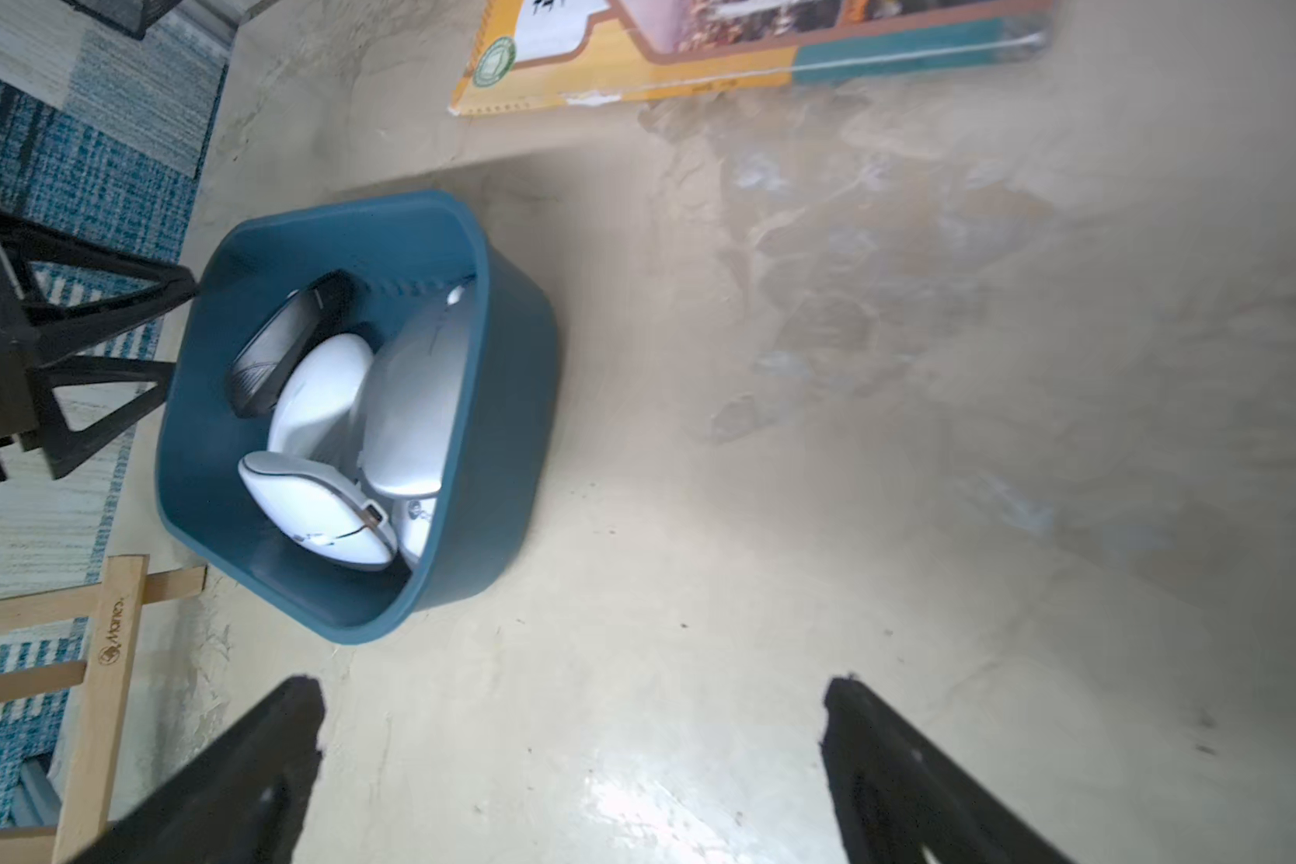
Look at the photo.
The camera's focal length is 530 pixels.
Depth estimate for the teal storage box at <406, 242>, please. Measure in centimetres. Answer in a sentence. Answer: Relative to the camera, the teal storage box at <406, 242> sits at a depth of 25.7 cm.
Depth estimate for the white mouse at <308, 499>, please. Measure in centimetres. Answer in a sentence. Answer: Relative to the camera, the white mouse at <308, 499> sits at a depth of 22.1 cm.
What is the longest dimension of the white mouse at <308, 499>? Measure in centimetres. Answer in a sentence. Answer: From one end to the other, the white mouse at <308, 499> is roughly 8.1 cm.
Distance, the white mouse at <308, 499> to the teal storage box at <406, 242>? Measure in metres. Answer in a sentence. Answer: The distance of the white mouse at <308, 499> from the teal storage box at <406, 242> is about 0.121 m.
